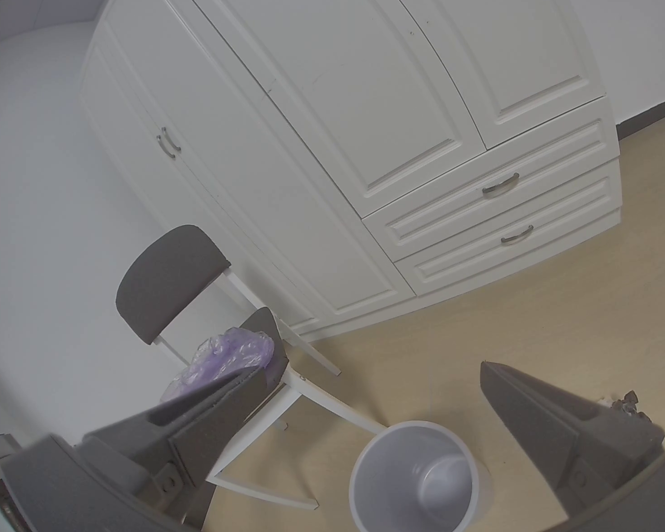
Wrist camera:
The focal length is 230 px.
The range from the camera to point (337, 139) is 56.0 cm.
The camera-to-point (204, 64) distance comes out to 49.8 cm.
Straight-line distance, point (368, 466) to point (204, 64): 105.4 cm.
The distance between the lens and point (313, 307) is 100.3 cm.
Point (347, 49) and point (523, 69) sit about 41.9 cm from each other.
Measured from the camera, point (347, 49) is 41.4 cm away.
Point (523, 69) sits 31.6 cm from the camera.
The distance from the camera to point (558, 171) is 41.3 cm.
